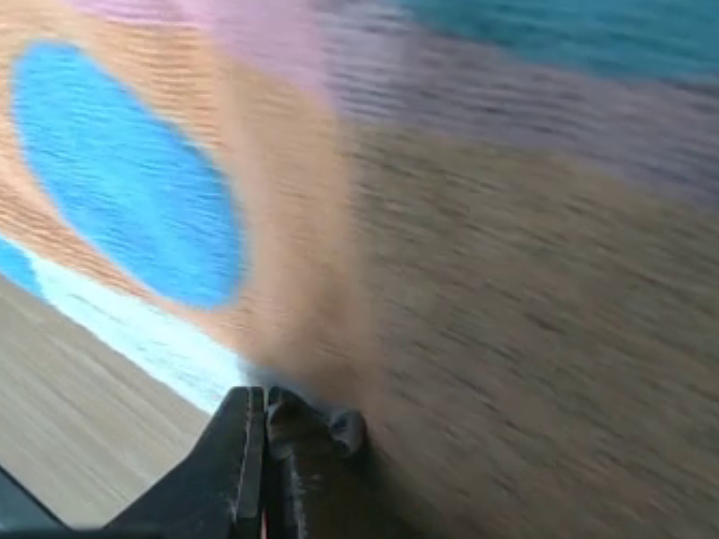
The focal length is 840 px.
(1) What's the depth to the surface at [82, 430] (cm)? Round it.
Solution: 26 centimetres
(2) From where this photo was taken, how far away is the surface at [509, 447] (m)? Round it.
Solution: 0.12 metres
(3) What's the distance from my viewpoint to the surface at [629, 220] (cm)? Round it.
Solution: 8 centimetres
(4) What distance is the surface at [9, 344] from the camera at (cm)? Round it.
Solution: 25 centimetres
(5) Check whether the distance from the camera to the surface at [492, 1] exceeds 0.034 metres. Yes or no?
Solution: yes
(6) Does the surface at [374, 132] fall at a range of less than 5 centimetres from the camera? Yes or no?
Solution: no
